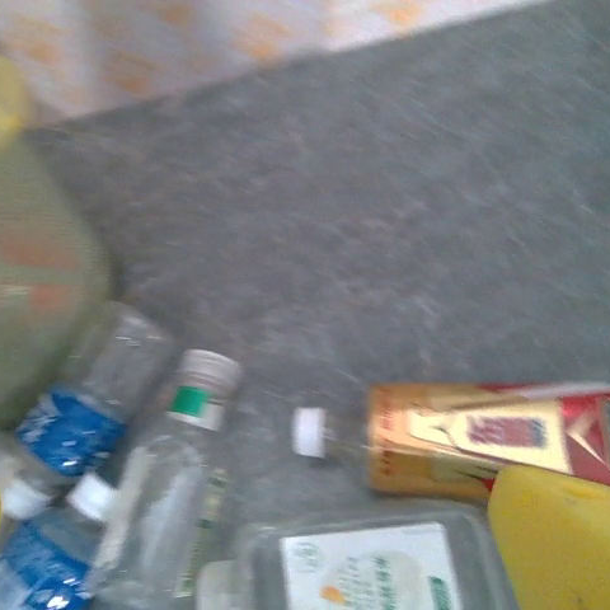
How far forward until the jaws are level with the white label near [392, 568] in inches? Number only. 4.0
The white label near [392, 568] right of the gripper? yes
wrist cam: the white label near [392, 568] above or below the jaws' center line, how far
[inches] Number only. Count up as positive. -6.5
